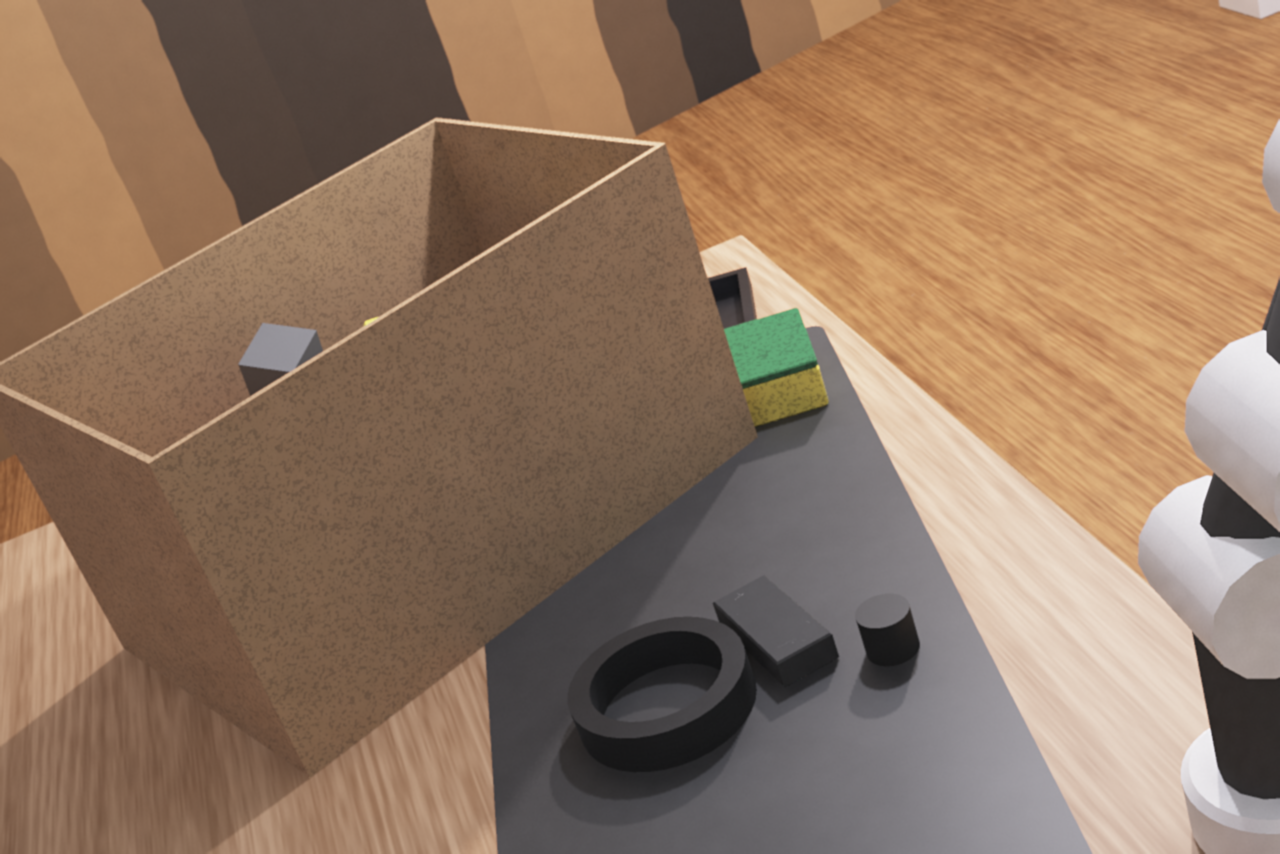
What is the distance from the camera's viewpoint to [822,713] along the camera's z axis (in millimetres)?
920

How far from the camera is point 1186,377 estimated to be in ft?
7.971

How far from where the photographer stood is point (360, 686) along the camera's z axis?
1019 mm

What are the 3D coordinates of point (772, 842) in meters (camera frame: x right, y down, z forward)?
(0.064, 0.202, 0.849)

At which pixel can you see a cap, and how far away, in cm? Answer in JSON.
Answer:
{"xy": [887, 629], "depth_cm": 92.4}

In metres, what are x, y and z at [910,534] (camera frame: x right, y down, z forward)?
(0.161, 0.064, 1.036)

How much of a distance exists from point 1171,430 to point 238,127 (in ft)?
6.622

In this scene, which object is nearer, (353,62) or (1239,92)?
(1239,92)

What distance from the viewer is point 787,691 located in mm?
945

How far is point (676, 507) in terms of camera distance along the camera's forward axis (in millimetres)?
1142

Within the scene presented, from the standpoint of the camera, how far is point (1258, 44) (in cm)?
335.7

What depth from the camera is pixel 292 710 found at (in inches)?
39.05

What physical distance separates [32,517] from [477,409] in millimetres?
2388

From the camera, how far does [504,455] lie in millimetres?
1053

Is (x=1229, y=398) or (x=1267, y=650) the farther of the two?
(x=1267, y=650)

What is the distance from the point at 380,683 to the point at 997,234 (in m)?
2.163

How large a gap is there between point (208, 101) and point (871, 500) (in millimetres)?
2679

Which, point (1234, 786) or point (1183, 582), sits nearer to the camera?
point (1183, 582)
